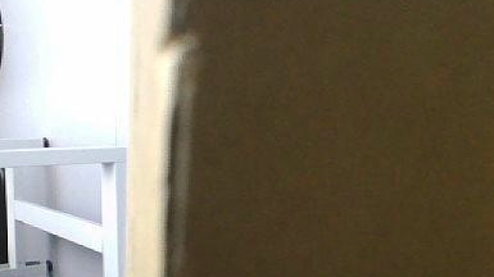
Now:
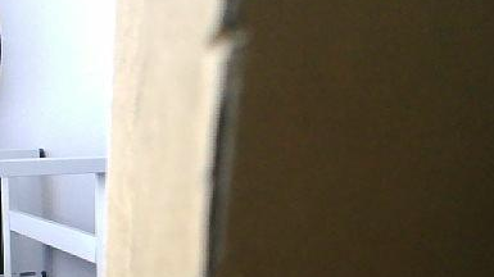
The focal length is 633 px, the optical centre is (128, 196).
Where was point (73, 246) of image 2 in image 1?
[79, 236]
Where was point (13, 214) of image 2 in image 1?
[18, 204]
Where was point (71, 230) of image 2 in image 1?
[76, 219]
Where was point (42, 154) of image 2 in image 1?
[47, 144]
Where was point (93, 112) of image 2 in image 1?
[98, 101]
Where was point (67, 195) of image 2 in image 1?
[72, 184]
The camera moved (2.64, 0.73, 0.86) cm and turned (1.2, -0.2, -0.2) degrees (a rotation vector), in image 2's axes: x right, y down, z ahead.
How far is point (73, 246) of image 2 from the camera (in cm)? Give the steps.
Same point in image 1: (79, 236)
Lens distortion: small
Corrected for the turn = (79, 236) rotated by (-1.2, 0.2, 0.2) degrees = (81, 249)
Shift in x = 81 - 73 = 8 px, too small to triangulate
Depth: about 226.8 cm
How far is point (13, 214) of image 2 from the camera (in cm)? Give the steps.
Same point in image 1: (18, 204)
Lens distortion: small
Corrected for the turn = (18, 204) rotated by (-1.2, 0.2, 0.2) degrees = (20, 217)
Shift in x = 20 - 13 = 7 px, too small to triangulate
Depth: about 285.8 cm
